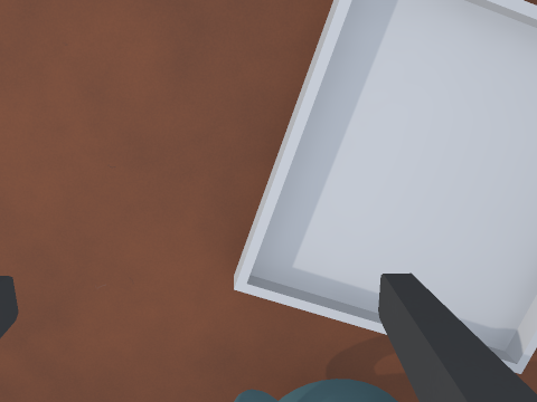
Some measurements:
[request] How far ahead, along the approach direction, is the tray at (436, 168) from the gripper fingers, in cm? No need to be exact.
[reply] 9 centimetres
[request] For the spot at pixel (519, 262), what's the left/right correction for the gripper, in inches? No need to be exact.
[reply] Right: 5 inches
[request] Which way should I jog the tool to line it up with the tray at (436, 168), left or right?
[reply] Right
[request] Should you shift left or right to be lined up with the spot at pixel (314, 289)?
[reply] Right
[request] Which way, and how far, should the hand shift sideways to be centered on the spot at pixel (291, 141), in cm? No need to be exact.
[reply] Right: 3 centimetres
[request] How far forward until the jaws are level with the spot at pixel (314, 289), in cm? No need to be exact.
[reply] 9 centimetres
